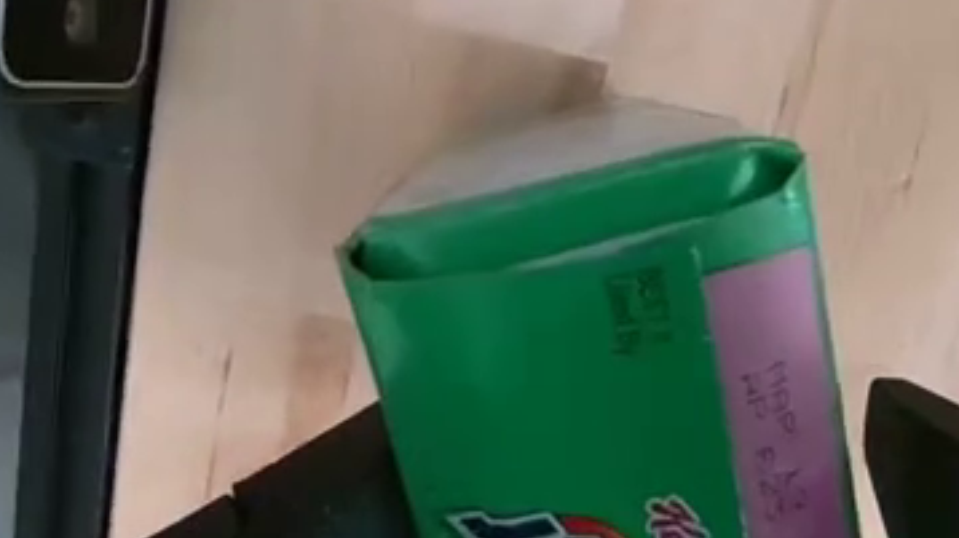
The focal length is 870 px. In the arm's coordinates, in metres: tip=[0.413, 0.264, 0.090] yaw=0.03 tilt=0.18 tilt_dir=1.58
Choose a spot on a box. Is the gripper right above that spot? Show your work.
Box: pixel (593, 451)
Where the gripper would land: (666, 415)
Error right in the image ≈ -0.009 m
Error up in the image ≈ 0.007 m (measured in the arm's xy plane; from this camera angle, the point appears below the landing spot)
Image right, in the arm's axes = (cos(yaw), sin(yaw)) = (cos(0.03), sin(0.03)) = (1.000, 0.030)
Image up, in the arm's axes = (-sin(yaw), cos(yaw)) = (-0.030, 1.000)
Move = error right × image right + error up × image up = -0.009 × (1.000, 0.030) + 0.007 × (-0.030, 1.000) = (-0.009, 0.007) m
Target = tip + move = (0.413, 0.264) + (-0.009, 0.007) = (0.404, 0.271) m
Distance to move = √((-0.009)² + 0.007²) = 0.011 m
Lined up (within 0.02 m)? 0.011 < 0.02, so yes
